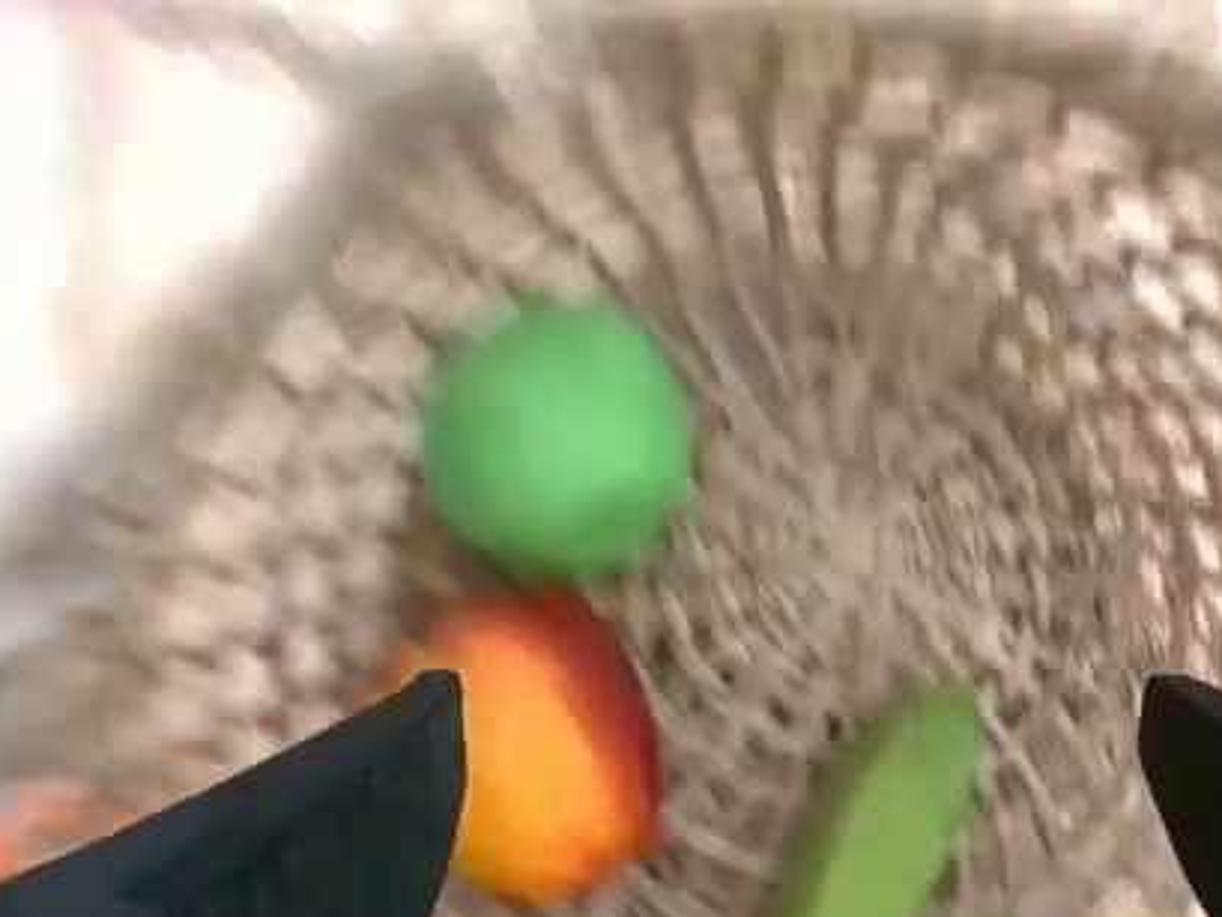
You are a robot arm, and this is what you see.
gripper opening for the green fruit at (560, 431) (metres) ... 0.076
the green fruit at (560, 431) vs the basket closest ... green fruit
